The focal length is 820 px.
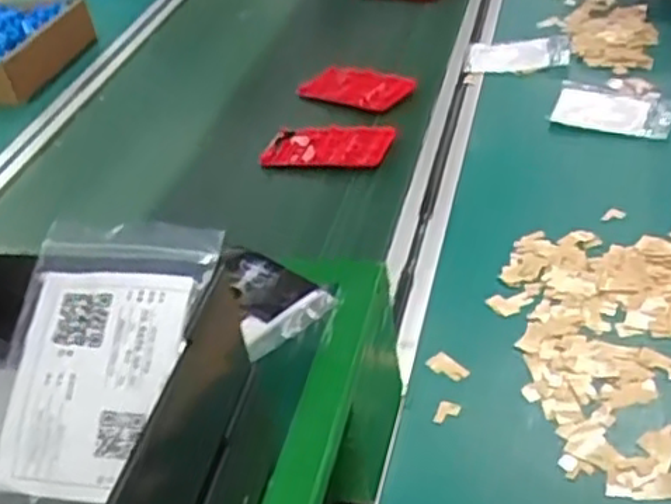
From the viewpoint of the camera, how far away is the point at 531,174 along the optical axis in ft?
2.620

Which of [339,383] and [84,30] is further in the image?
[84,30]

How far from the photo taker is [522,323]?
552mm

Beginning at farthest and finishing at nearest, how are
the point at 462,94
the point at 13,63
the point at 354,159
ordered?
the point at 13,63 → the point at 462,94 → the point at 354,159

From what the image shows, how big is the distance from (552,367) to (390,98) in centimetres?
38.2

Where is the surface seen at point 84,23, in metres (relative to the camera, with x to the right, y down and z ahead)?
(-0.309, -0.282, 1.017)

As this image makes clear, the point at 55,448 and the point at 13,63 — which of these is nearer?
the point at 55,448

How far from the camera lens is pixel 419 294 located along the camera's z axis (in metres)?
0.572

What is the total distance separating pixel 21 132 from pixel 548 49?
1.919ft

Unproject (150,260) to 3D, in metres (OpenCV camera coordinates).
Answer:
(-0.068, 0.003, 0.303)

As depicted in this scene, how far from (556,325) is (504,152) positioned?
11.15 inches

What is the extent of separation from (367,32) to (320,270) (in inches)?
27.96

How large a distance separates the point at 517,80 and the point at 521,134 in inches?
3.07

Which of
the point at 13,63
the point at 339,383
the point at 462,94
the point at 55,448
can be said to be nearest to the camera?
the point at 55,448

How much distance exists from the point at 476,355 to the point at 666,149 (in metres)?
0.340

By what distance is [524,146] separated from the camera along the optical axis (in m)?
0.776

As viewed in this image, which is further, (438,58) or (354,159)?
(438,58)

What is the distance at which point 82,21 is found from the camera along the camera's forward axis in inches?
39.86

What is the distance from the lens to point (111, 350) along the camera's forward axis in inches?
11.30

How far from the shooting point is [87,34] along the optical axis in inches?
40.48

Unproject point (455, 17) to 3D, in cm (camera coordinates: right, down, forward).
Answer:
(15.5, -30.2, 106.2)

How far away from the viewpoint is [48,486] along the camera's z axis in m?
0.276

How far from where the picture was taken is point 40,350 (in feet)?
0.965
